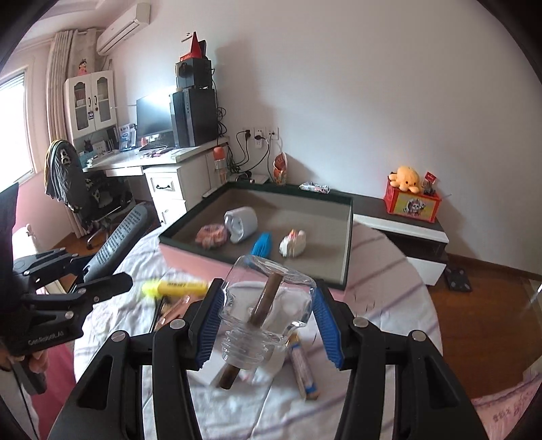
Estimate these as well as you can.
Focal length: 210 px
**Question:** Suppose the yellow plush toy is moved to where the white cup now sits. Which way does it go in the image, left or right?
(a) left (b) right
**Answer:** a

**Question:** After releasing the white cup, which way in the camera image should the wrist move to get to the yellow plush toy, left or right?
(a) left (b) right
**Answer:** b

